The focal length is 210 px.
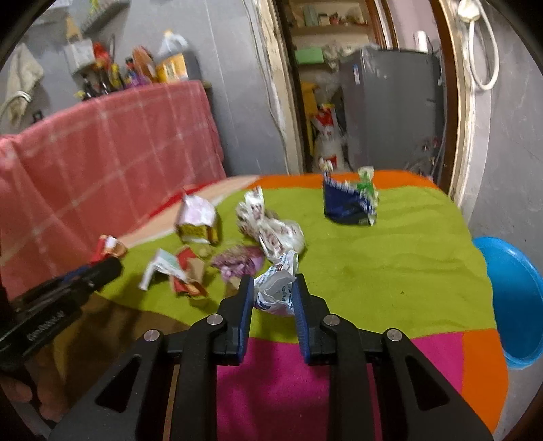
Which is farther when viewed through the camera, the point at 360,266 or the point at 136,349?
the point at 360,266

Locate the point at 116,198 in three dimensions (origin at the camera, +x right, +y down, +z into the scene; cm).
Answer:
(-26.4, -4.8, 28.6)

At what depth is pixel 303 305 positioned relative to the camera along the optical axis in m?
0.087

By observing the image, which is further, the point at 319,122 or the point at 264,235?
the point at 319,122

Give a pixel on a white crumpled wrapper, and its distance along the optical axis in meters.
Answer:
[277,292], 0.114 meters

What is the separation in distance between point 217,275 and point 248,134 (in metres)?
0.600

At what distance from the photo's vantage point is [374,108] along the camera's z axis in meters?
0.805

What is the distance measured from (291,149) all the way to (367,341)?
69.6 cm

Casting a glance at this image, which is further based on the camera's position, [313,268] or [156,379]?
[313,268]

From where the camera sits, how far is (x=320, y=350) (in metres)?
0.063

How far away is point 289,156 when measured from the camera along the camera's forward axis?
2.307 ft

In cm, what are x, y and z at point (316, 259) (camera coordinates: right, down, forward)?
(4.3, 3.0, 18.7)

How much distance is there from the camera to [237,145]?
696 mm

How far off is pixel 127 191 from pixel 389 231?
0.402 metres

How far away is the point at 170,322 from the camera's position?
0.147m

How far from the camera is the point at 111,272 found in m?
0.133

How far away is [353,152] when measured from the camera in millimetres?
1245

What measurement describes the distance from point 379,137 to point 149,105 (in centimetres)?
100.7
